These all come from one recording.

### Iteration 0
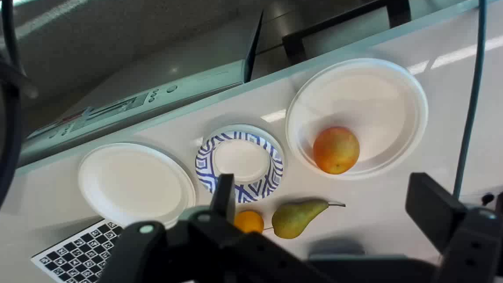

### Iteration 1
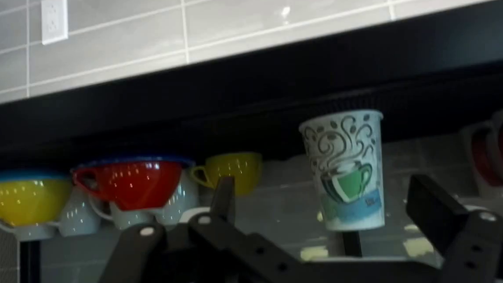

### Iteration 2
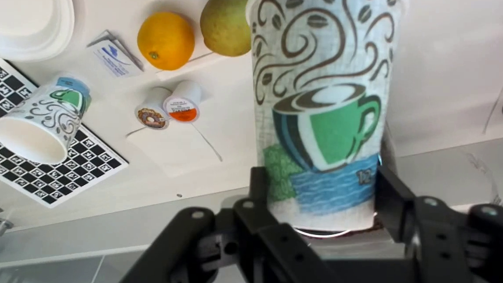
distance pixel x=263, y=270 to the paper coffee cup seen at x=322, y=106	0.067 m
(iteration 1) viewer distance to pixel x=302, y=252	0.555 m
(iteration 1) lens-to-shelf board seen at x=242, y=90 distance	0.265 m
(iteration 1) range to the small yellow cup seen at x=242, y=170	0.494 m
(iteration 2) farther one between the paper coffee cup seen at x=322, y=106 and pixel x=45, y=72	pixel x=45, y=72
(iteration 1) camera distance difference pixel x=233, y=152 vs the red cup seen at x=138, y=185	0.128 m
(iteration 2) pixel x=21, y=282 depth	0.798 m
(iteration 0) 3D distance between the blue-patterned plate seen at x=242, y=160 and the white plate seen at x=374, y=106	0.244 m
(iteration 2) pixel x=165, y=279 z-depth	0.086 m
